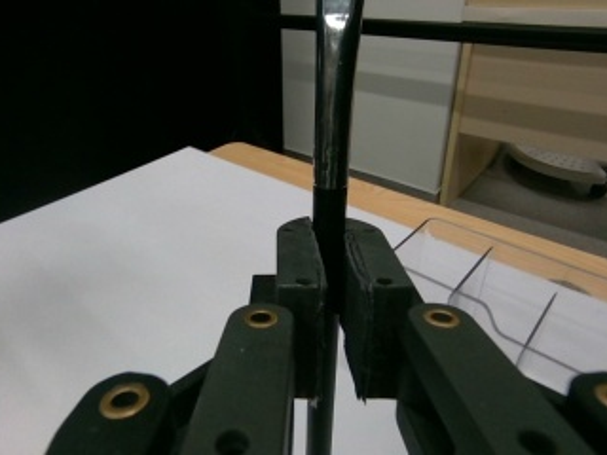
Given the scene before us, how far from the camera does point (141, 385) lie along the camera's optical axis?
0.187 feet

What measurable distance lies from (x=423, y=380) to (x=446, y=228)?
0.22 m

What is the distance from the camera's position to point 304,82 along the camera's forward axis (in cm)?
172.3

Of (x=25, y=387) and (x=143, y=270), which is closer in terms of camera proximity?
(x=25, y=387)

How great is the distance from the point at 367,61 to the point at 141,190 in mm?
1213

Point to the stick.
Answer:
(329, 143)

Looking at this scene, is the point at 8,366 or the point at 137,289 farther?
the point at 137,289

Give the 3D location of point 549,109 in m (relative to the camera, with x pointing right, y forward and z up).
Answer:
(0.734, 1.254, 0.355)

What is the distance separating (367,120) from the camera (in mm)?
1634

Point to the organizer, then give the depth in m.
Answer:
[543, 313], 0.246 m

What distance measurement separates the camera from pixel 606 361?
0.745ft

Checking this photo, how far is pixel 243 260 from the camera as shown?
41.0 cm

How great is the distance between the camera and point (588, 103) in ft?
3.89

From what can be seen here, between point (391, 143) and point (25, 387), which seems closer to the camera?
point (25, 387)

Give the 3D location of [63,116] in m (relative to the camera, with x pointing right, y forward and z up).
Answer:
(-0.636, 1.061, 0.294)

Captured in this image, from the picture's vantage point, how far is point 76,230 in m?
0.47

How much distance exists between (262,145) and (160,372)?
1.44m

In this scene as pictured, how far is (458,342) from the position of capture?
0.07m

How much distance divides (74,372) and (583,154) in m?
1.43
